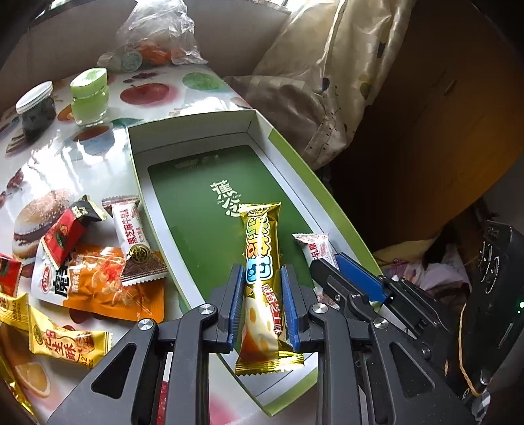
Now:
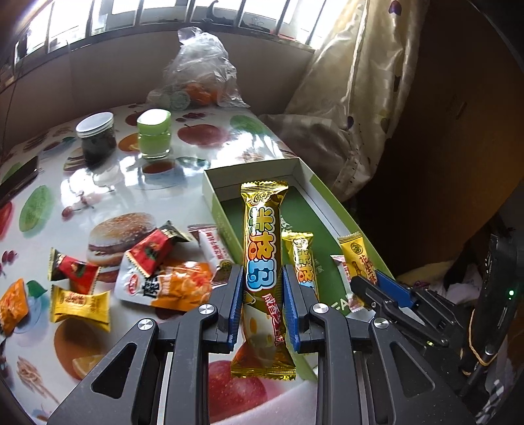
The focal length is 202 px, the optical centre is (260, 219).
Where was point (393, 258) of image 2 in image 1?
[369, 233]
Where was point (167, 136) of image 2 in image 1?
[102, 97]
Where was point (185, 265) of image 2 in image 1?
[97, 252]
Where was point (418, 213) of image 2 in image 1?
[397, 188]
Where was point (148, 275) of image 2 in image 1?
[57, 267]
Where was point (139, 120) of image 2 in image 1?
[73, 83]
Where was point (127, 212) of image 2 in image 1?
[49, 189]
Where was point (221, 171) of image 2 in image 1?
[151, 127]
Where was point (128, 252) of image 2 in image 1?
[42, 239]
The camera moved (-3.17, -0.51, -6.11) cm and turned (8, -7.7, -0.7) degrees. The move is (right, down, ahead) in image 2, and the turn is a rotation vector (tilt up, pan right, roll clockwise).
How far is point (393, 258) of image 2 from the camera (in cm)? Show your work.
Match in image 1: (369, 233)
Lens distortion: too large to triangulate
Depth ≈ 80.2 cm
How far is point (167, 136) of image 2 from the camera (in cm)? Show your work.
Match in image 1: (102, 97)
Lens distortion: too large to triangulate
Depth ≈ 26.0 cm
